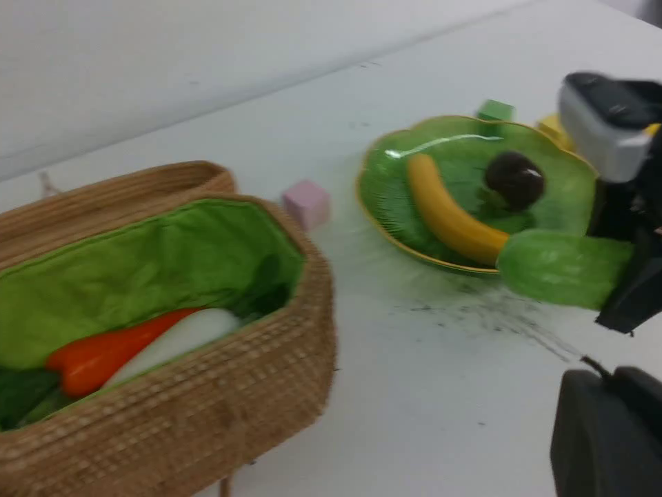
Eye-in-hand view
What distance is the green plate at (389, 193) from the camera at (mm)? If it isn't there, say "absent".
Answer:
~647 millimetres
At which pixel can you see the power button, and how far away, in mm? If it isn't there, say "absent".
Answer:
absent
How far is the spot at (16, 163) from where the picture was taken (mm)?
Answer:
~723 millimetres
